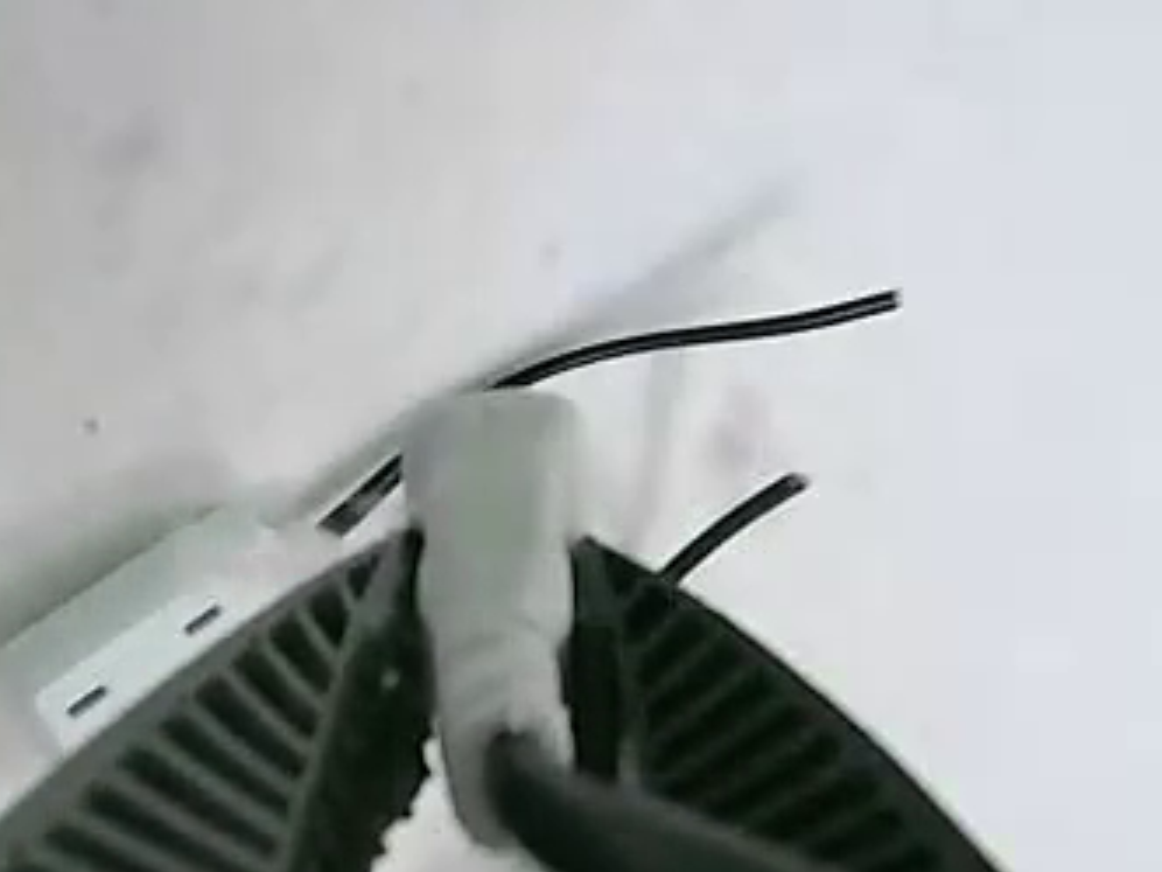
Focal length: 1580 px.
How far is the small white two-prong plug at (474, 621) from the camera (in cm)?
11.5
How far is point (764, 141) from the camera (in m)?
0.349
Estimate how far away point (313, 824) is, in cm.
9.6
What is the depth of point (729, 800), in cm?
9.8
